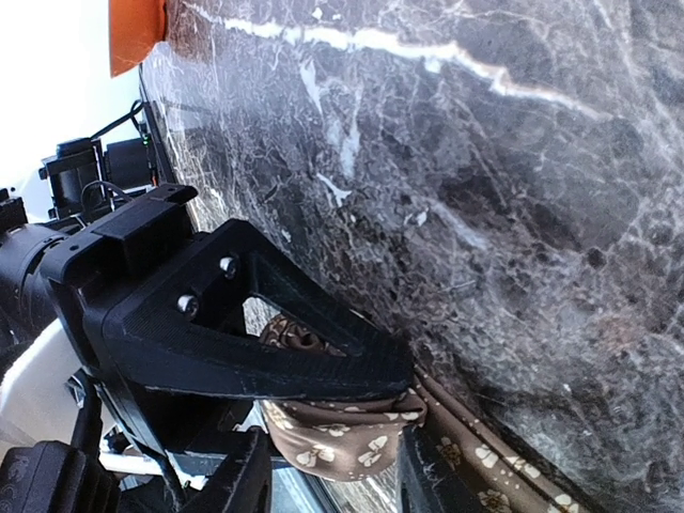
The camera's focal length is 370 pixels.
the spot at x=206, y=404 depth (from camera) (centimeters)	12.5
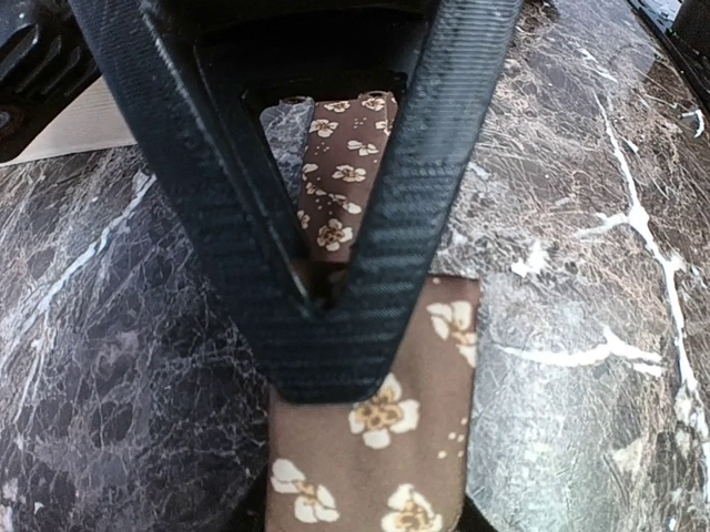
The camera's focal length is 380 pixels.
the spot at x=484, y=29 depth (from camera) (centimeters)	3.5
